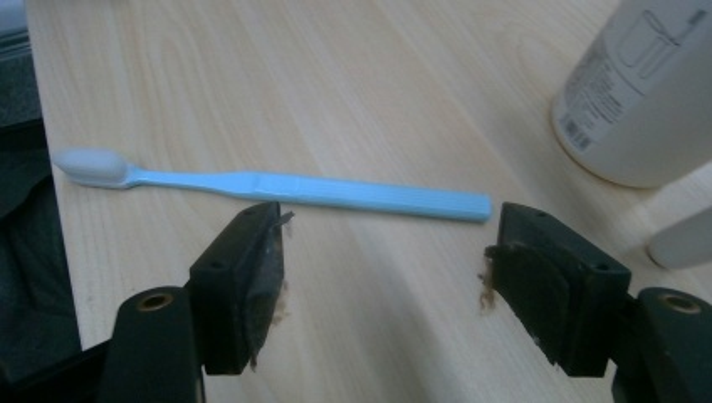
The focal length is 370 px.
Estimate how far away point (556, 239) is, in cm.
7.7
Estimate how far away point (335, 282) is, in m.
0.15
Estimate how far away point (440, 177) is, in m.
0.17
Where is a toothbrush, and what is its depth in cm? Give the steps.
Location: (94, 167)
Endpoints: (55, 162), (488, 214)
Size in pixels = √((488 − 55)² + (214 − 162)²) = 436 px
Real size ≈ 18.4 cm
Depth = focal length × real size ÷ size in pixels = 370 × 18.4 ÷ 436 = 15.6 cm
